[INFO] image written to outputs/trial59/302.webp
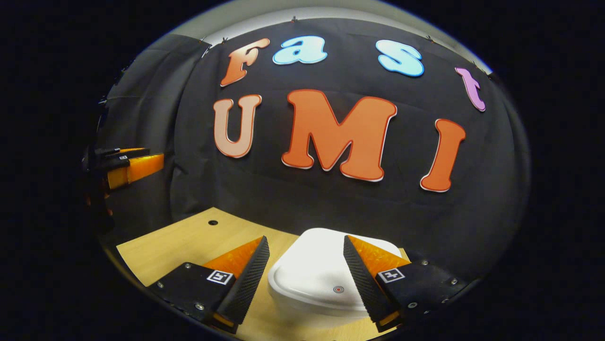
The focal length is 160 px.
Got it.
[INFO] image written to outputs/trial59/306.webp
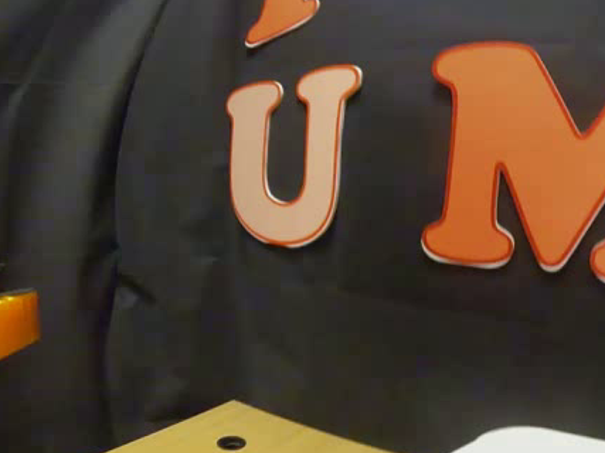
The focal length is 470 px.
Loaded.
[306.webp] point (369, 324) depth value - 25.0 inches
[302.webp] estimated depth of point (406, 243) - 19.5 inches
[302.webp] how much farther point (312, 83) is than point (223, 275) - 12.7 inches
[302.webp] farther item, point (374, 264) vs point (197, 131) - point (197, 131)
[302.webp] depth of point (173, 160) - 20.8 inches
